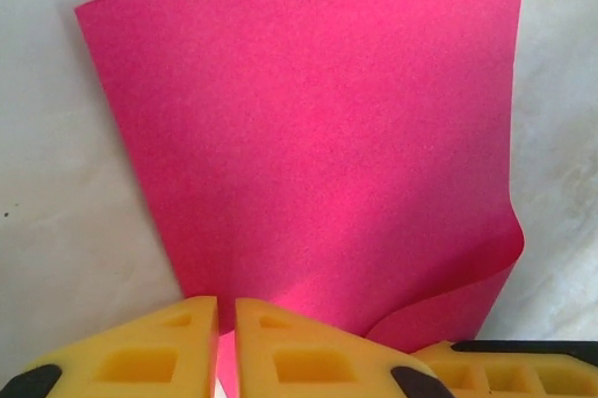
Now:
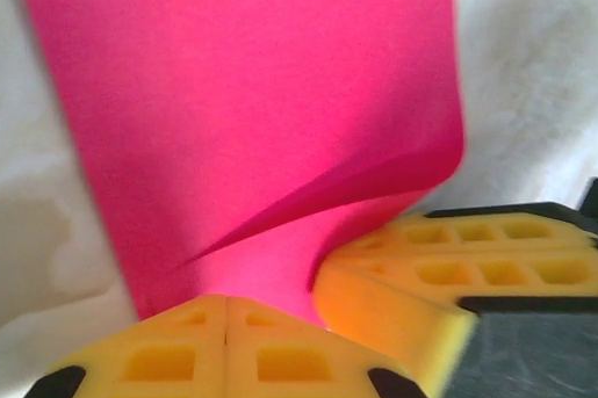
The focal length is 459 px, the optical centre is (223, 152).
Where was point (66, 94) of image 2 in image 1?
[181, 255]
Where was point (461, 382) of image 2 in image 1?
out of view
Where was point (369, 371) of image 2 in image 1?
on the gripper
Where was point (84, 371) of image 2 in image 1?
on the gripper
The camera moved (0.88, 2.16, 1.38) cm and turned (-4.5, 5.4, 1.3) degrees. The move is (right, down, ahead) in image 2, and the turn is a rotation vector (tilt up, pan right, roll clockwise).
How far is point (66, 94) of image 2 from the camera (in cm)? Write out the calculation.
Same point in image 1: (181, 255)
Lens distortion: small
With the camera's turn undone = (181, 255) rotated by (4.5, -5.4, -1.3) degrees = (140, 220)
Disparity in y = 220 - 94 = 126 px
Pixels from centre = 220 - 152 = 68 px
Depth = (focal length * move down - pixels from centre * move ahead) / disparity = (459 * 2.16 - 68 * 1.38) / 126 = (991.44 - 93.84) / 126 = 897.6 / 126 = 7.1 cm
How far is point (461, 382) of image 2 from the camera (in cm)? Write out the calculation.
Same point in image 1: out of view, so can't triangulate
Depth: about 8.3 cm
